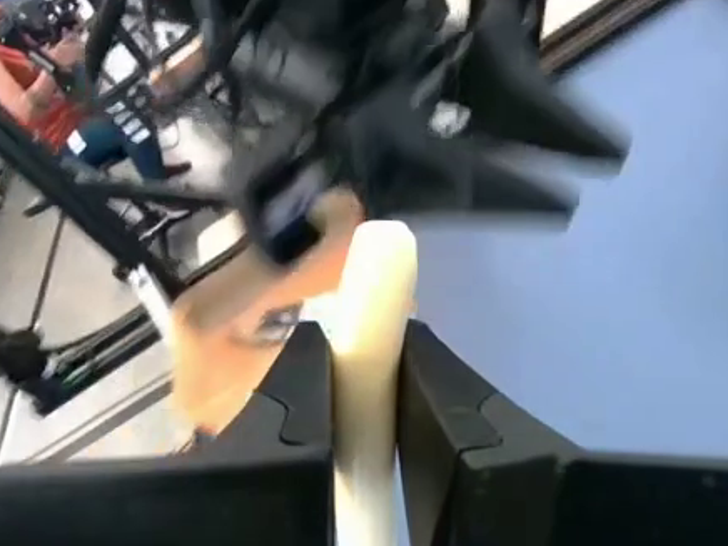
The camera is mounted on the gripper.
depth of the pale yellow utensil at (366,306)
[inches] That's 3.5 inches.
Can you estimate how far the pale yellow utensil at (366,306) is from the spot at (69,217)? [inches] Around 23.1 inches.
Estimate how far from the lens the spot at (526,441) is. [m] About 0.063 metres from the camera.
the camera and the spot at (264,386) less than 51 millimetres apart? No
